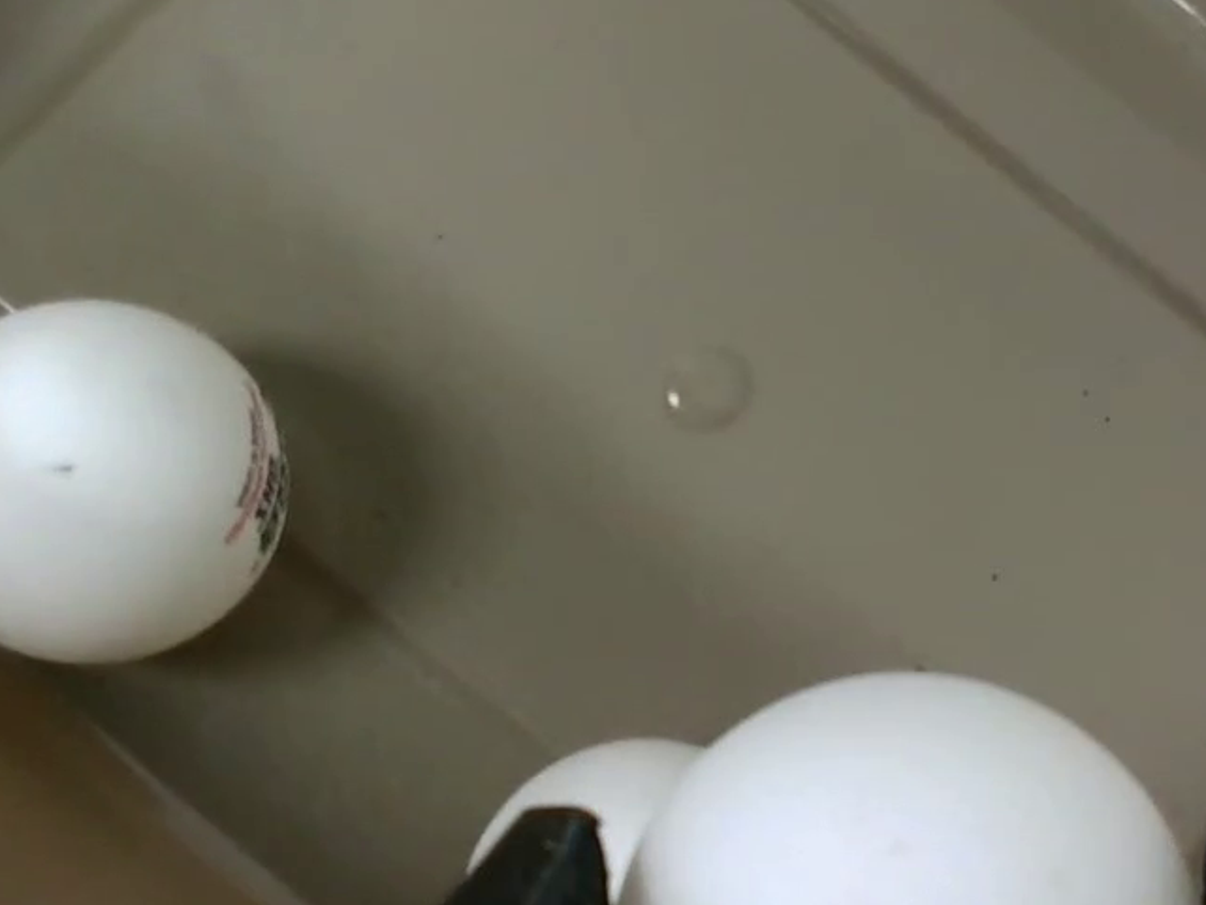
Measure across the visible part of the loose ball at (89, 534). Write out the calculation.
True span ≈ 4.0 cm
Edge pixels: (89, 300), (89, 663)
Span in the image = 663 - 300 = 363 px
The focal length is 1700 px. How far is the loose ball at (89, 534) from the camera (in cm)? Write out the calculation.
Depth = focal length · true span / span in the image = 1700 · 4.0 / 363 = 18.7 cm
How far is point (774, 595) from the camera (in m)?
0.216
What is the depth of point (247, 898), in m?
0.203
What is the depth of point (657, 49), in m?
0.224
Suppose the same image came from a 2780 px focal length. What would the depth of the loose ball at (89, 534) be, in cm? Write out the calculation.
Depth = focal length · true span / span in the image = 2780 · 4.0 / 363 = 30.6 cm
